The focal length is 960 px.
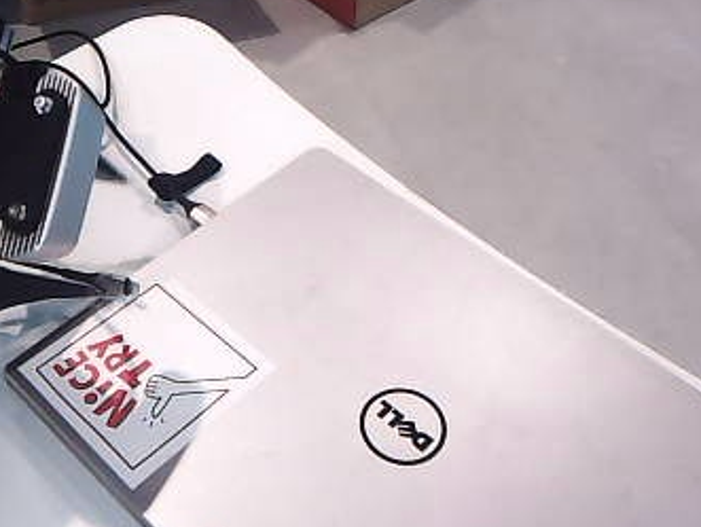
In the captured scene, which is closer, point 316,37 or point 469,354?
point 469,354

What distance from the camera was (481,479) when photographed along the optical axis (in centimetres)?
44.2

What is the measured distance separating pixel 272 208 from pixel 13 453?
19.1cm

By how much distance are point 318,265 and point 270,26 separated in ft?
4.589

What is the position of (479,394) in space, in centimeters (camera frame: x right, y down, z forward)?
(6.1, 6.2, 47.0)

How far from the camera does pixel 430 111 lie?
1.685 m

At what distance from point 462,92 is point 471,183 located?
23.1 centimetres

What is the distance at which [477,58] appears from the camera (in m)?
1.786

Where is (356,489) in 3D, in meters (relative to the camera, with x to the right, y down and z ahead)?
(0.002, 0.100, 0.434)

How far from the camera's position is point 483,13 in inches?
74.02

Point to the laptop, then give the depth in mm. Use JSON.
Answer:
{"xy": [500, 415], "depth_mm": 463}

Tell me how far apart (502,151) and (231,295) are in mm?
1182

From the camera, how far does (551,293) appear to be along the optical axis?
1.685ft

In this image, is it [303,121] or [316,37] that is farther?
[316,37]

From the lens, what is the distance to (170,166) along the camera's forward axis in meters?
0.589

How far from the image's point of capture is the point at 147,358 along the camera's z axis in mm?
473

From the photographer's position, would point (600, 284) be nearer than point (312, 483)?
No

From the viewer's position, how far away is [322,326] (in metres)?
0.490
